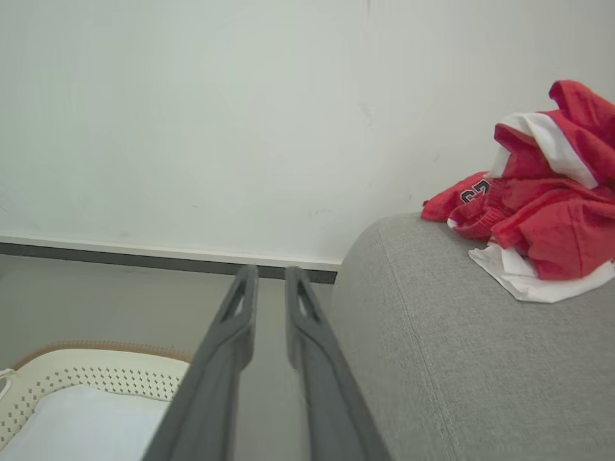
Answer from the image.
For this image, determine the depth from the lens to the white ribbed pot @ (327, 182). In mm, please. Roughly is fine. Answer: I can't see the white ribbed pot here.
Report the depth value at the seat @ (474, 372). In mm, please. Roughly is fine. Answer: I'd estimate 236 millimetres.
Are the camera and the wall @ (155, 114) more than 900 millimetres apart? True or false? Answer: false
